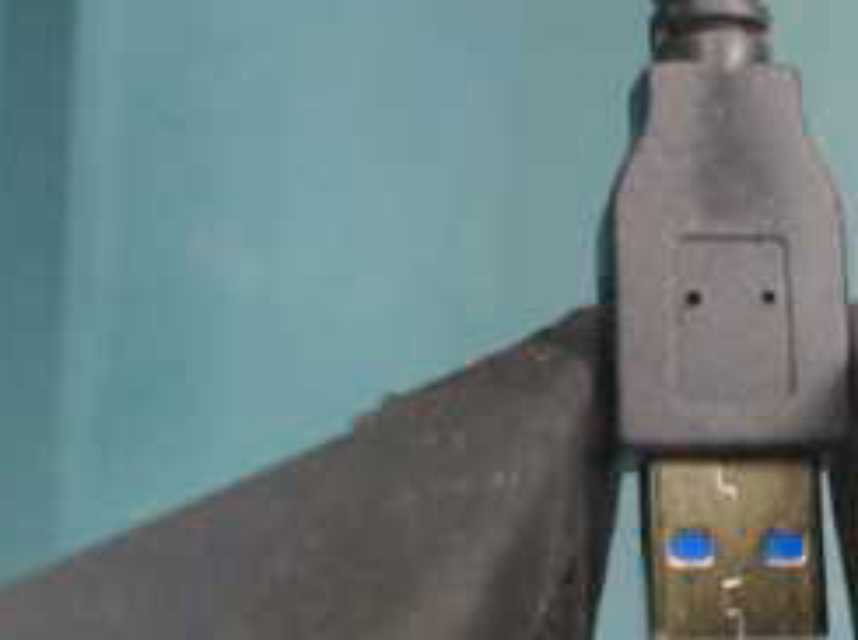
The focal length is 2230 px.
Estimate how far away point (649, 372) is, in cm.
13.1
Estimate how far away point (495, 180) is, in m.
0.224
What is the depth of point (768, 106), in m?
0.135
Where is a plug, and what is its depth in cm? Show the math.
Pixel: (733, 550)
Endpoints: (646, 550), (821, 550)
Apparent span = 821 − 646 = 175 px
Actual span ≈ 1.0 cm
Depth = focal length × actual span / apparent span = 2230 × 1.0 / 175 = 12.7 cm
